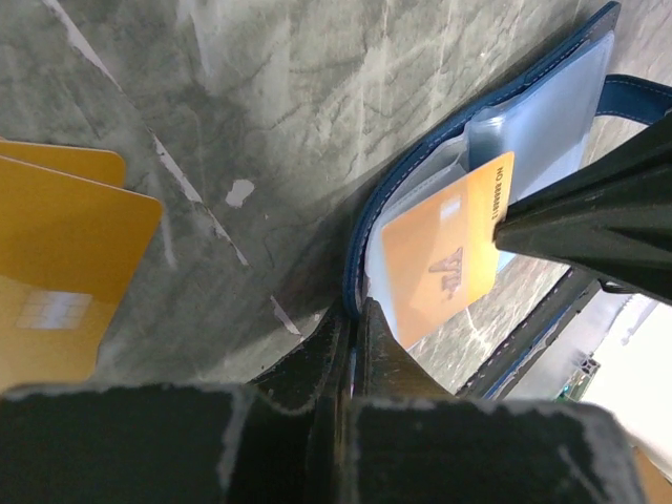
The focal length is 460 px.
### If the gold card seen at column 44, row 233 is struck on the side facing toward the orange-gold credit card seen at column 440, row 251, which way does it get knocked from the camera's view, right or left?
left

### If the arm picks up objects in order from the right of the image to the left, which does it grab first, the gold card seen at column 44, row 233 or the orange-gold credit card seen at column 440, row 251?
the orange-gold credit card

